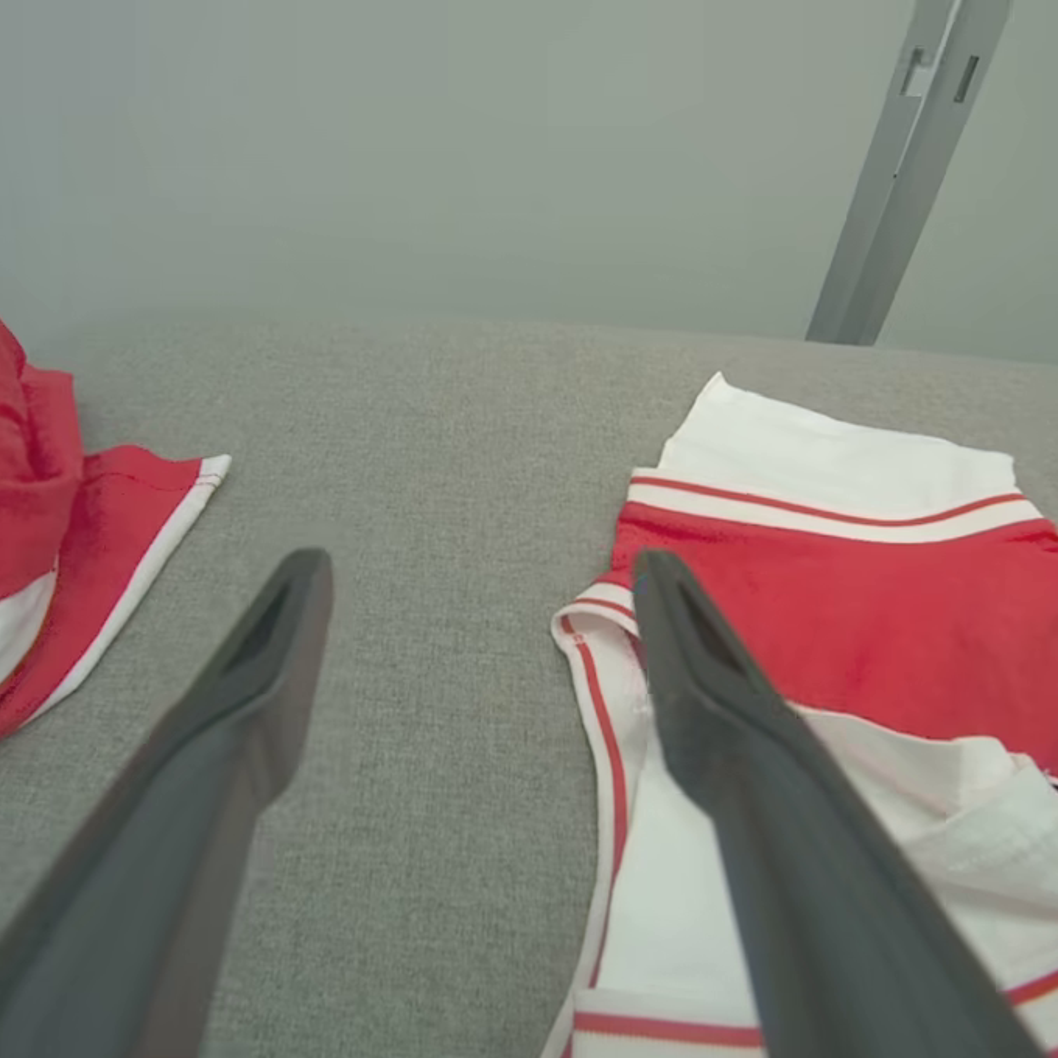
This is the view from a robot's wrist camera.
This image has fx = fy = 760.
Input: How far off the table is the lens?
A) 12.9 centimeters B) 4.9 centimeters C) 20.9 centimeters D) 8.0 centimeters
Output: C) 20.9 centimeters
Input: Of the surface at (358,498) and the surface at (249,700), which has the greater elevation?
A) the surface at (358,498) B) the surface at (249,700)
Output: B) the surface at (249,700)
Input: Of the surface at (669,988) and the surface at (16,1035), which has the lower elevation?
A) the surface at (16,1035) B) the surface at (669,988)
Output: B) the surface at (669,988)
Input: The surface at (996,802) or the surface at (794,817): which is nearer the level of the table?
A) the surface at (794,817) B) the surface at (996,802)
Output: B) the surface at (996,802)
